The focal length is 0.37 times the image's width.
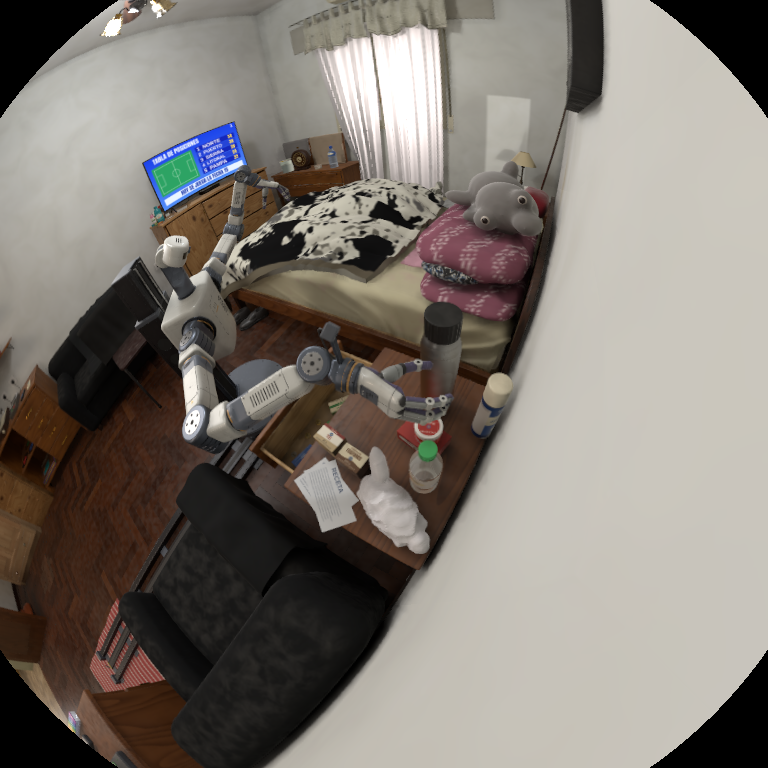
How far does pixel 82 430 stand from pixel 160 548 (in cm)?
189.4

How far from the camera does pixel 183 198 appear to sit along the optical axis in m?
1.836

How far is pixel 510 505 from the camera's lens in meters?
0.177

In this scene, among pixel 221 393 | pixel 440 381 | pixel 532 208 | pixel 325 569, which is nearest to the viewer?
pixel 440 381

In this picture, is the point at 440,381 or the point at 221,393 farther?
the point at 221,393

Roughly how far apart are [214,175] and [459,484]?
10.898 feet

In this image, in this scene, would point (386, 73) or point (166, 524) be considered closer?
point (166, 524)

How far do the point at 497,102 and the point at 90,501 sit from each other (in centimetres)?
474.6

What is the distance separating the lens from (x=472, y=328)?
1.056m

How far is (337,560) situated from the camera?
871 millimetres

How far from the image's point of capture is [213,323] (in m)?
0.797

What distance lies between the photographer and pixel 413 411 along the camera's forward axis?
46.8cm

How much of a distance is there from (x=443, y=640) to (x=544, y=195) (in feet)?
6.460

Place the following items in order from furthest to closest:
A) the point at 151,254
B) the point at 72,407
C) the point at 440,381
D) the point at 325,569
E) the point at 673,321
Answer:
1. the point at 151,254
2. the point at 72,407
3. the point at 325,569
4. the point at 440,381
5. the point at 673,321

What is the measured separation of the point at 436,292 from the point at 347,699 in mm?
1175

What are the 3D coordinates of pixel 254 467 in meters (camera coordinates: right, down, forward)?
(-0.688, 0.444, 1.343)

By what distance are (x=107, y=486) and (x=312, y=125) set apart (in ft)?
13.965

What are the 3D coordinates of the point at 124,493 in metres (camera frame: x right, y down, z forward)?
(-1.827, 0.771, 1.271)

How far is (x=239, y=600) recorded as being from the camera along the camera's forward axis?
64.8cm

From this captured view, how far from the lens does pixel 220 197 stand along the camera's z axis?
203.6cm

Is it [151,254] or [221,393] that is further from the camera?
[151,254]

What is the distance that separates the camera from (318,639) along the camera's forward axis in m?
0.371

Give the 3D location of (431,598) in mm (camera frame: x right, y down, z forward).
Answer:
(55, 250, 258)
